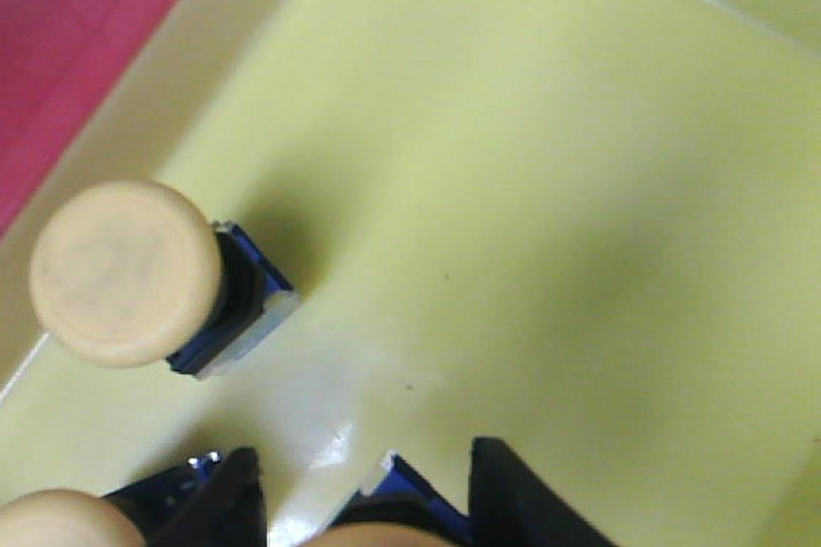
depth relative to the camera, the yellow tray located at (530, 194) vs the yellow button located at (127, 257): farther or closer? farther
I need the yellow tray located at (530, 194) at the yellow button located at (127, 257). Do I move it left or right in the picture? left
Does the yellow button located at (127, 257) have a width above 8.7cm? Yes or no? no
